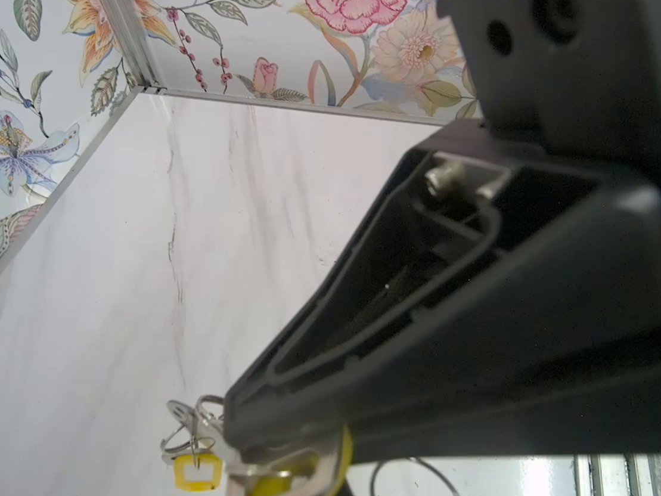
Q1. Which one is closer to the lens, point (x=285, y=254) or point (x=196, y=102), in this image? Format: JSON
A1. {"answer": "point (x=285, y=254)"}

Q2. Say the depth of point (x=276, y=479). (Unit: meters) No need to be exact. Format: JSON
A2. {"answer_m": 0.08}

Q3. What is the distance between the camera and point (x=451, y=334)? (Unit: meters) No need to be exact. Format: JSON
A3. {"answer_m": 0.06}

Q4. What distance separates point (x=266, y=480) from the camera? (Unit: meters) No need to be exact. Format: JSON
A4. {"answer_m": 0.07}

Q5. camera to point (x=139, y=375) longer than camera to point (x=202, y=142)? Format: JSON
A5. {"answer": false}

